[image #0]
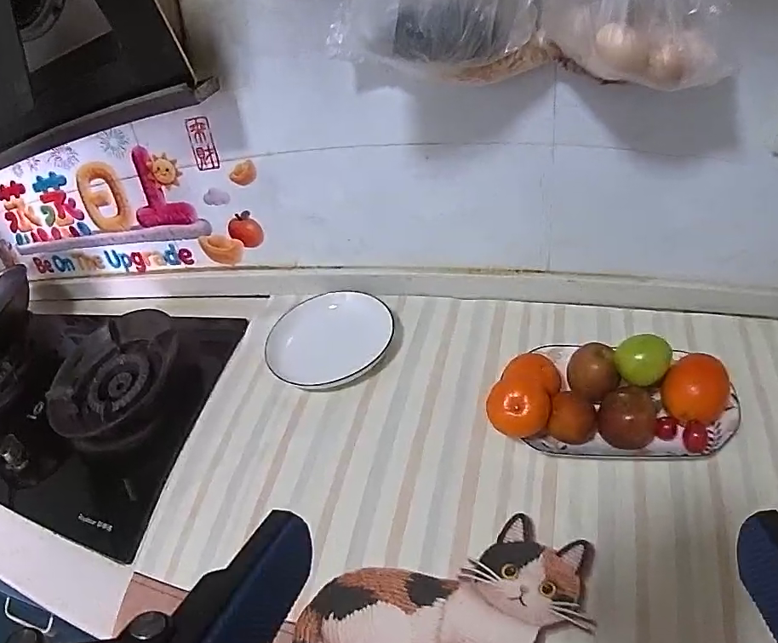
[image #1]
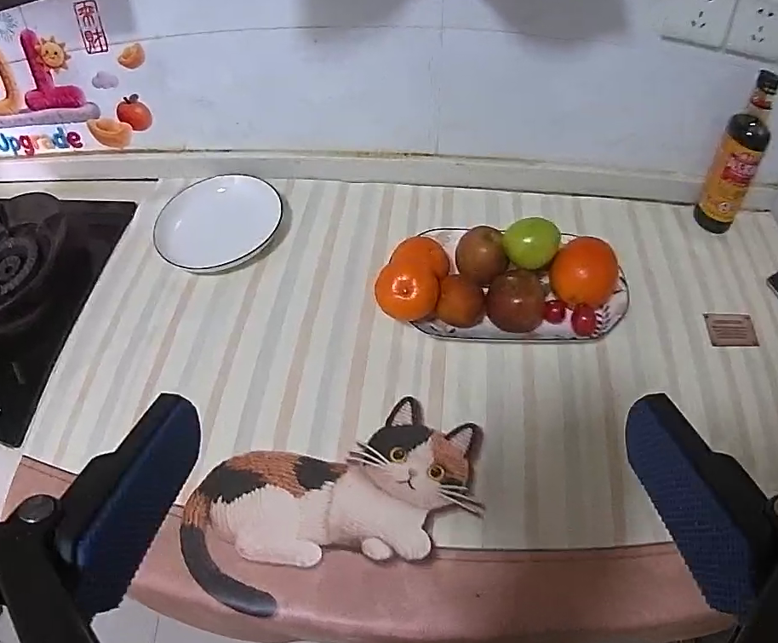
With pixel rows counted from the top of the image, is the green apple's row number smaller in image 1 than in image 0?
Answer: yes
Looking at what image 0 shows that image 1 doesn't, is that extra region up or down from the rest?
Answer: up
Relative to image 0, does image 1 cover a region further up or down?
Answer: down
